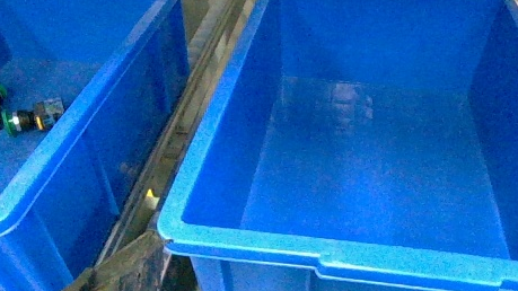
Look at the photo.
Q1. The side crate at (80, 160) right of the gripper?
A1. no

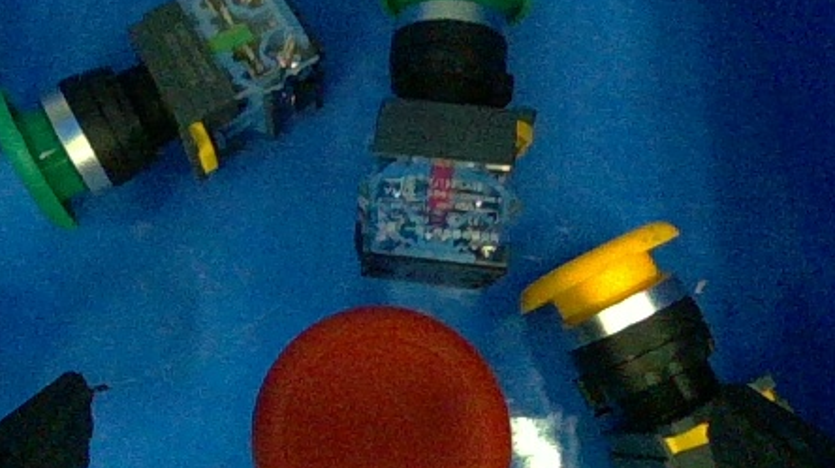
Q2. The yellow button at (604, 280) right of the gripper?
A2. yes

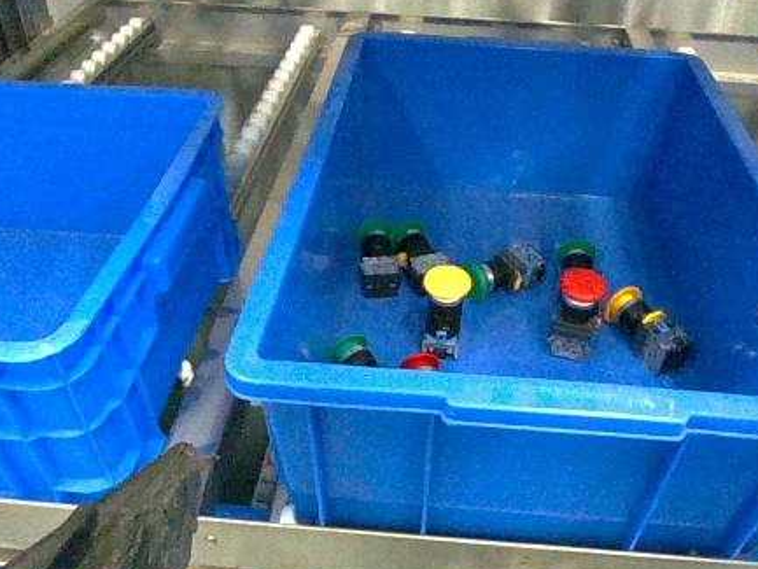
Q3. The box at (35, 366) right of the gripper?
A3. no

